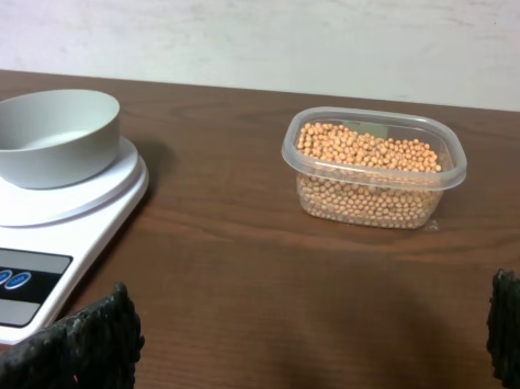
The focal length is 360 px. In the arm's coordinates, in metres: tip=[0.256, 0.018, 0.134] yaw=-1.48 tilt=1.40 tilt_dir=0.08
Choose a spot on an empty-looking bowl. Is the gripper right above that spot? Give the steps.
Empty-looking bowl: pixel (41, 136)
Spot straight below the gripper: below the picture
Gap right in the picture ≈ -0.262 m
Gap up in the picture ≈ 0.258 m
Picture right, in the arm's axes = (cos(yaw), sin(yaw)) = (cos(-1.48), sin(-1.48)) = (0.091, -0.996)
Picture up, in the arm's axes = (-sin(yaw), cos(yaw)) = (0.996, 0.091)
Move = gap right * picture right + gap up * picture up = -0.262 * (0.091, -0.996) + 0.258 * (0.996, 0.091) = (0.233, 0.284) m
Goal = tip + move = (0.256, 0.018) + (0.233, 0.284) = (0.489, 0.302) m
Distance to move = sqrt(0.233^2 + 0.284^2) = 0.367 m
Lined up (within 0.02 m)? 0.367 >= 0.02, so no
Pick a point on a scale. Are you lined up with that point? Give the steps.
Scale: pixel (34, 233)
Spot straight below the gripper: below the picture
Gap right in the picture ≈ -0.212 m
Gap up in the picture ≈ 0.151 m
Picture right, in the arm's axes = (cos(yaw), sin(yaw)) = (cos(-1.48), sin(-1.48)) = (0.091, -0.996)
Picture up, in the arm's axes = (-sin(yaw), cos(yaw)) = (0.996, 0.091)
Move = gap right * picture right + gap up * picture up = -0.212 * (0.091, -0.996) + 0.151 * (0.996, 0.091) = (0.131, 0.225) m
Goal = tip + move = (0.256, 0.018) + (0.131, 0.225) = (0.387, 0.243) m
Distance to move = sqrt(0.131^2 + 0.225^2) = 0.260 m
Lined up (within 0.02 m)? 0.260 >= 0.02, so no
